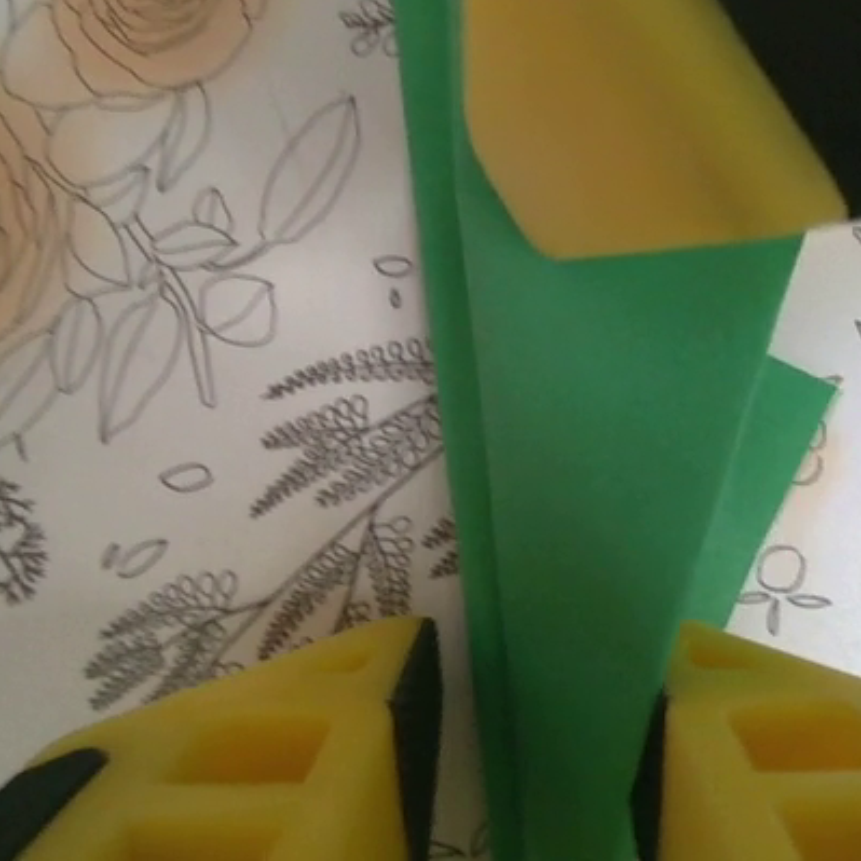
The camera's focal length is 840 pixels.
From the wrist cam's point of view, where is the floppy bright green paper sheet at (600, 380) relative to the gripper's aim, horizontally and vertically? Use a full sentence.
Answer:
Centering the claw on the floppy bright green paper sheet at (600, 380) means moving it 0.007 metres to the right and 0.032 metres up.
Depth estimate for the floppy bright green paper sheet at (600, 380), please. Use a full sentence.
Answer:
Seen from the camera, the floppy bright green paper sheet at (600, 380) lies at a depth of 0.084 metres.
